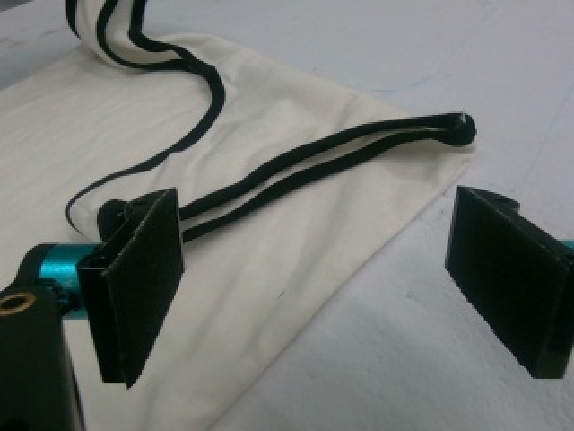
How much farther from the camera is the surface at column 361, row 148 than the surface at column 264, row 291? -> 4.7 centimetres
How far into the scene is the surface at column 113, row 130, counting from the camera? -> 24.2 centimetres
How far apart are the surface at column 104, row 140 and the surface at column 131, row 381 in real space, point to point? -> 19.8 centimetres
Which one's nearer, the surface at column 131, row 381 or the surface at column 264, row 42? -> the surface at column 131, row 381
What's the camera depth reading for the surface at column 252, row 230? -> 16.6 centimetres
